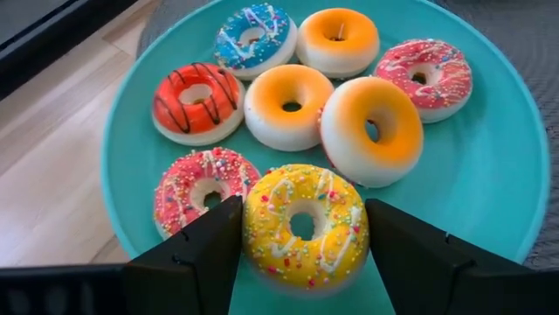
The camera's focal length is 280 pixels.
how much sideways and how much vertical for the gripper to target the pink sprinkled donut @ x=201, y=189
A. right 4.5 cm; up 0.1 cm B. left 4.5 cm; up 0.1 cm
B. left 4.5 cm; up 0.1 cm

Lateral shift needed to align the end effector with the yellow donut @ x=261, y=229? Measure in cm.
left 1.7 cm

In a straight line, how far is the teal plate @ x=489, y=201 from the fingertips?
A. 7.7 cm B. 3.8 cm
A. 7.7 cm

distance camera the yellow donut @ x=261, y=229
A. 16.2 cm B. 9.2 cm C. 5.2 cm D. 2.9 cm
B. 9.2 cm

